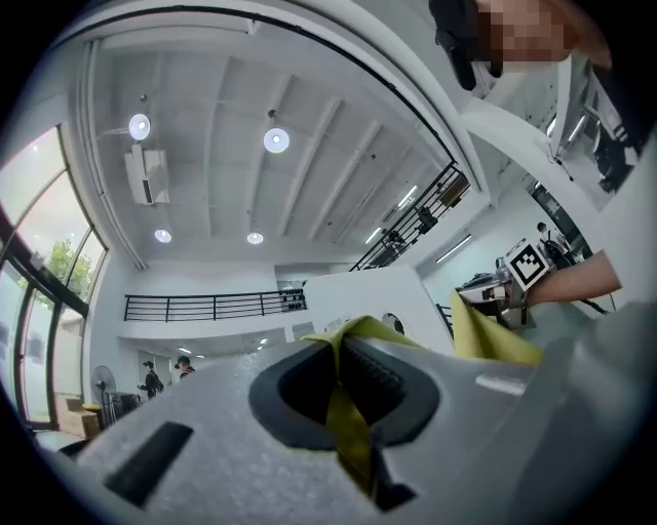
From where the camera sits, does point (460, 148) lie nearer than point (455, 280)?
yes

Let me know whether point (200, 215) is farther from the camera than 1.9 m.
yes

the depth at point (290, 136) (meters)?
I'd say 3.61 m.

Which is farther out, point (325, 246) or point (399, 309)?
It would be point (325, 246).

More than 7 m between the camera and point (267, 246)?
no

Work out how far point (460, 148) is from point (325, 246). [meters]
It comes to 6.52 m.

